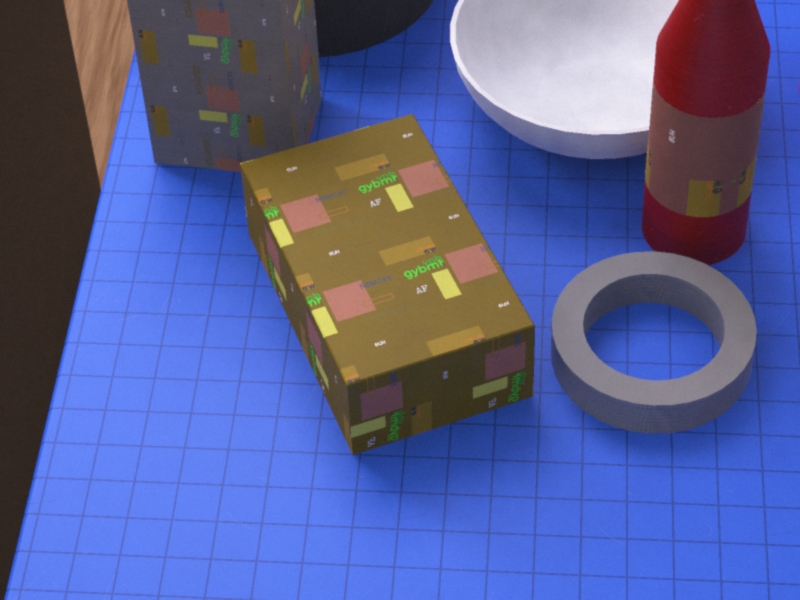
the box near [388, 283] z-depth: 43.1 inches
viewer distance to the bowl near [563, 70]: 50.5 inches
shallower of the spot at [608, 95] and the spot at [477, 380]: The spot at [477, 380]
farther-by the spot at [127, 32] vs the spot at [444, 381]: 63.7 inches
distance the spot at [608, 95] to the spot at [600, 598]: 14.3 inches
